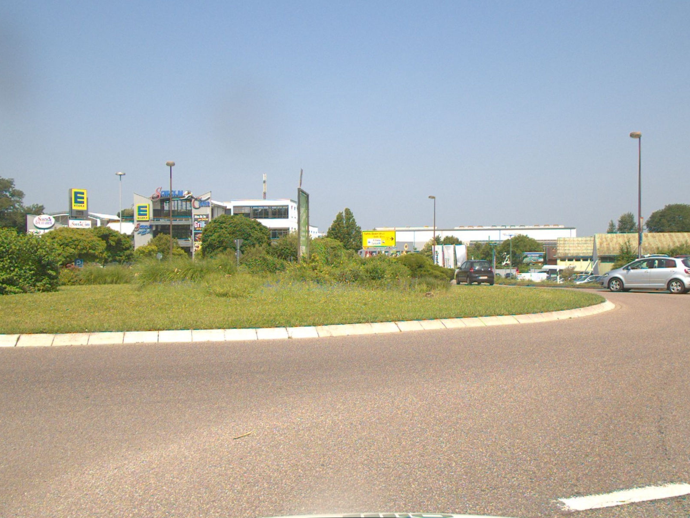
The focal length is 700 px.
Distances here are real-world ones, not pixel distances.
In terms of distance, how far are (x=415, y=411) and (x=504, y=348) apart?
4278mm

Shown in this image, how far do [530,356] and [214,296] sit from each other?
27.9 feet

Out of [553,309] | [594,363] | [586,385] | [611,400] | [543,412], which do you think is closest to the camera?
[543,412]

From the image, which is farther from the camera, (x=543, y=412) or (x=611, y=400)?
(x=611, y=400)

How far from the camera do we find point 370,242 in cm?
4840

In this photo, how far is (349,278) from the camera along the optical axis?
64.3 ft

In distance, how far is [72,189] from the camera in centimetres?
6673

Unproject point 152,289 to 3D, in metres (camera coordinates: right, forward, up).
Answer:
(-4.91, 17.90, -0.74)

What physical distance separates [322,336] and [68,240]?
151 ft

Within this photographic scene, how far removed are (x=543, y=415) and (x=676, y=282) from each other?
88.6 feet

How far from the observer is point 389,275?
61.8 feet

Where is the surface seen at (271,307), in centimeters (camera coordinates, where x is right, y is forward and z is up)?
(-147, 1401, -92)

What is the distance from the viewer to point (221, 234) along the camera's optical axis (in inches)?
2333

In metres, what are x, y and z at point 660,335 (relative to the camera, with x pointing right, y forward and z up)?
(5.49, 12.00, -1.27)

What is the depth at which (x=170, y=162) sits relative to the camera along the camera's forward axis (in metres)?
49.5

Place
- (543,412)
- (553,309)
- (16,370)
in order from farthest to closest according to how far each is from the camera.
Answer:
(553,309) > (16,370) > (543,412)

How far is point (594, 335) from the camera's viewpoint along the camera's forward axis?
12.1 m

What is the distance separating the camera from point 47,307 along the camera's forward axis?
14530 mm

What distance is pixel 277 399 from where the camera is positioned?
7.00 m

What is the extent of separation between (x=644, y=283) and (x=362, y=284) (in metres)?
17.2

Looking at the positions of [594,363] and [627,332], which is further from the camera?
[627,332]

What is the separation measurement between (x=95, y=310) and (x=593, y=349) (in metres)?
9.31

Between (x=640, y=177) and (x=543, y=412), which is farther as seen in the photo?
(x=640, y=177)
